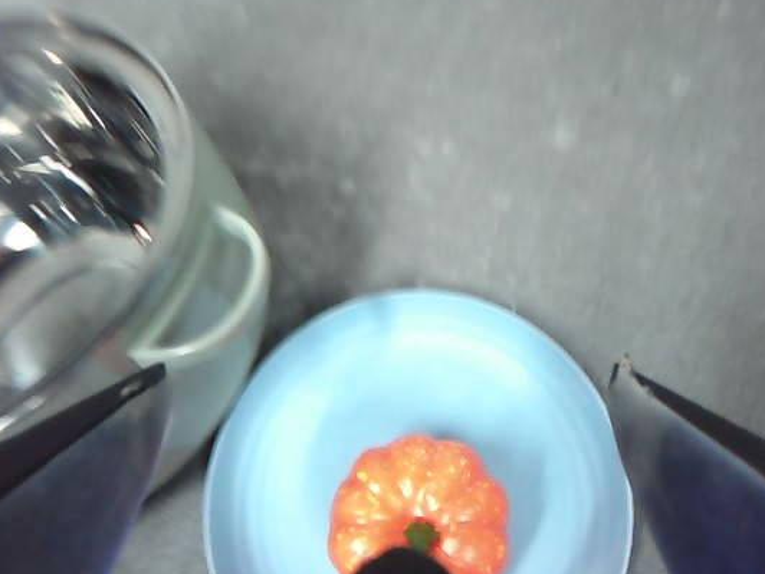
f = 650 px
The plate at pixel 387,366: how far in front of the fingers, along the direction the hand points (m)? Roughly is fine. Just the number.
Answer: 0.20
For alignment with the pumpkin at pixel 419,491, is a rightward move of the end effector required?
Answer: yes
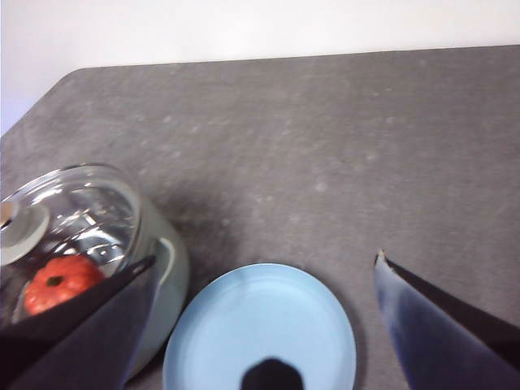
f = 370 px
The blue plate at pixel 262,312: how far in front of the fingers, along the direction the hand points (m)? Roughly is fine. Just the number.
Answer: 0.23
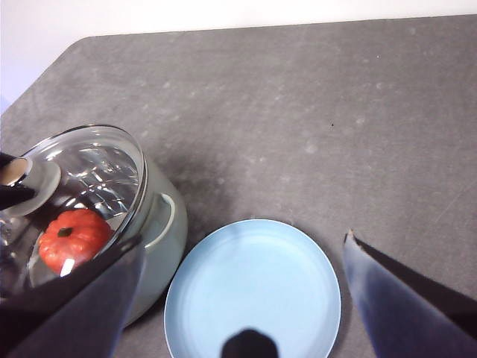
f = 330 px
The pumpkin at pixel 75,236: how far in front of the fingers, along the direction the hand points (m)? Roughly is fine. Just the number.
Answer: 0.22
